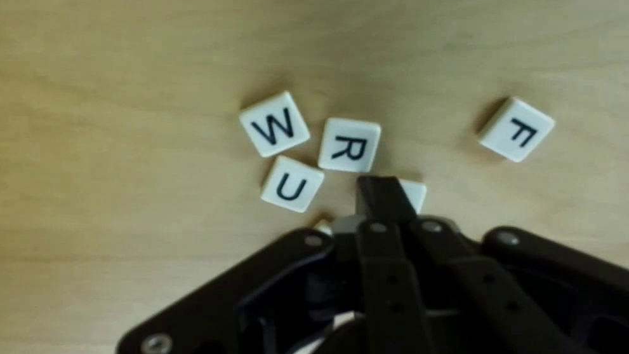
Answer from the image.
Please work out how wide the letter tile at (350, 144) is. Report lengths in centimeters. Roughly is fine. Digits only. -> 2
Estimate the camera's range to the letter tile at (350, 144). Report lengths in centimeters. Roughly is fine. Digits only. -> 16
